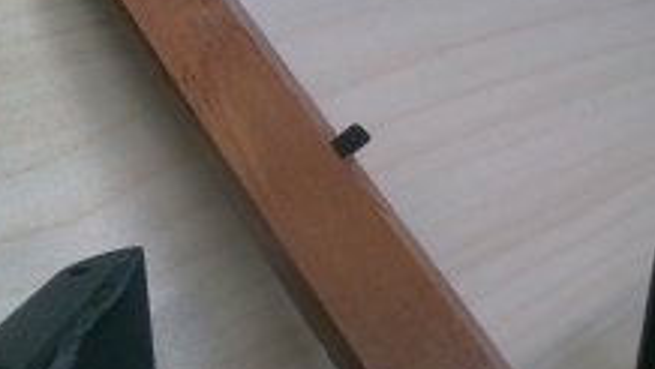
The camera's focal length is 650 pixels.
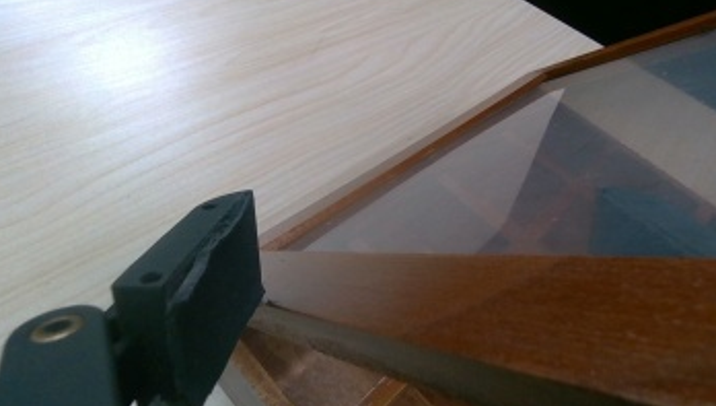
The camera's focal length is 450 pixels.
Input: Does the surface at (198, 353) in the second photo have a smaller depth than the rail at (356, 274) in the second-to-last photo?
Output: Yes
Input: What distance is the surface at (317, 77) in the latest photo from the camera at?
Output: 13.7 in
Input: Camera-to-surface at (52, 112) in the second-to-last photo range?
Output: 5.0 in
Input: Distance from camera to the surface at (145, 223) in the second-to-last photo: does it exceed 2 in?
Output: Yes
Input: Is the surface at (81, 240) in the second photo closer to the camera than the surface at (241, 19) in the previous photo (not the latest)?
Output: No
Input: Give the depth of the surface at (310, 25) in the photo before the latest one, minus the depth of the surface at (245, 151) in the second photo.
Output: -4.8 in
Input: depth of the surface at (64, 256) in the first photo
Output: 4.6 in
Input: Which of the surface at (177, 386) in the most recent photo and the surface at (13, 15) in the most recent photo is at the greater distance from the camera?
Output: The surface at (13, 15) in the most recent photo
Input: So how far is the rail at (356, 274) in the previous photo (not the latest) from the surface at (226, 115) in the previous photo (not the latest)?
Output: 1.3 in
